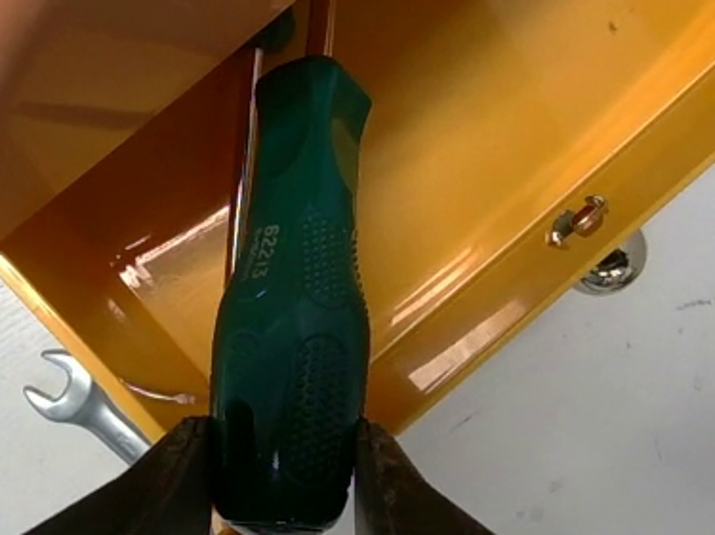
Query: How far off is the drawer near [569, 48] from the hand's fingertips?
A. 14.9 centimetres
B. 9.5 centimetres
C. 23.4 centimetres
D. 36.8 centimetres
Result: A
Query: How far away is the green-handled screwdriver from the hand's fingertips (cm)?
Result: 2.3 centimetres
